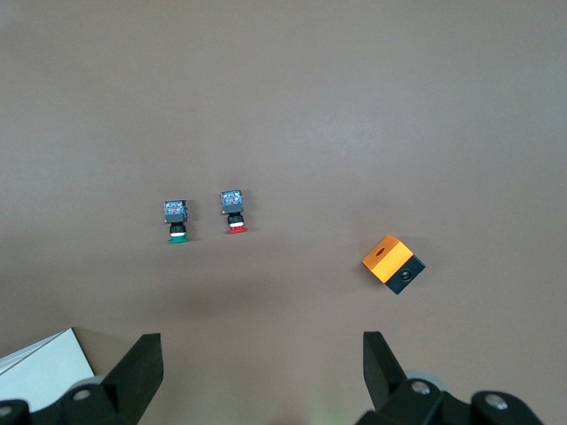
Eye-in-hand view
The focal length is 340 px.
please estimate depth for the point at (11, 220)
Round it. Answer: 66 cm.
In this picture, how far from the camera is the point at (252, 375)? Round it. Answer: 69 cm.
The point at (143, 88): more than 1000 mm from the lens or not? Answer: No.
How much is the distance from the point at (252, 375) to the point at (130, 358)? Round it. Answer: 62 cm.
